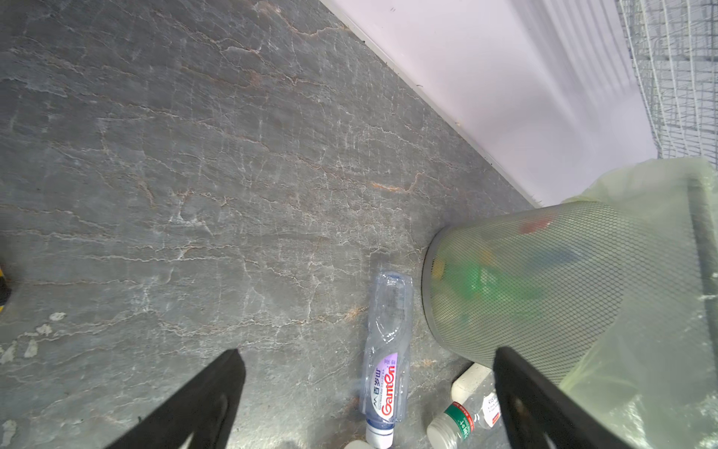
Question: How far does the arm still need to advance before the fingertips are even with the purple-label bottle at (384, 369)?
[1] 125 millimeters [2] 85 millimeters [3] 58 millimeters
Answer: 1

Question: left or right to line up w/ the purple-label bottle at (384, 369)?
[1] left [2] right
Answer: 2

